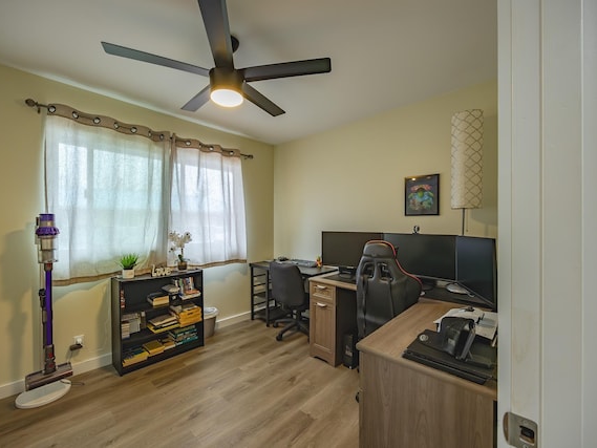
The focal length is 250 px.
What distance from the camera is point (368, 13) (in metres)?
1.49

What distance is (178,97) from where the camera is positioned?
2.43 m

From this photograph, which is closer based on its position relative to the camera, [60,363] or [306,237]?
[60,363]

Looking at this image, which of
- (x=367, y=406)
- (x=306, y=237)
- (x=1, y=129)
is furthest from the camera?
(x=306, y=237)

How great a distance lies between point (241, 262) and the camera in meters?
3.48

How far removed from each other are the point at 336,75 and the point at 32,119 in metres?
2.57

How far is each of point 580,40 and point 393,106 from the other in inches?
98.3

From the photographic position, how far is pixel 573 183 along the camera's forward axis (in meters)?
0.46

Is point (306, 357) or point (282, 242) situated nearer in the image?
point (306, 357)

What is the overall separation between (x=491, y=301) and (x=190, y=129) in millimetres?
3235

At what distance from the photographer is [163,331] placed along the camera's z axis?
2.52m

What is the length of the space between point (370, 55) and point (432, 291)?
6.47 feet

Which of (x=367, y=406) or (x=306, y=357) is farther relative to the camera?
(x=306, y=357)

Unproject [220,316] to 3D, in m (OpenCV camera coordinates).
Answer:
(-1.04, 1.23, 3.31)

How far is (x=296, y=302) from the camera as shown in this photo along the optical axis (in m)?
2.85

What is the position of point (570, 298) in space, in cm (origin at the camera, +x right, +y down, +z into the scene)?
(48, 13, 47)

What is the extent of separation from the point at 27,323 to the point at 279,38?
299 centimetres

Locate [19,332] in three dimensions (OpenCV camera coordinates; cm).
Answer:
(-229, 88, 198)

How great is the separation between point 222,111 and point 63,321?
252cm

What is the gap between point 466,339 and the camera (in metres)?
1.10

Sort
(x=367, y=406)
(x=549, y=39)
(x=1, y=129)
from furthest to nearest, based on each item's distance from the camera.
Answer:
(x=1, y=129)
(x=367, y=406)
(x=549, y=39)

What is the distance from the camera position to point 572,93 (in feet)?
1.50

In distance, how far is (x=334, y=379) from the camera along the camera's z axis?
7.39 ft
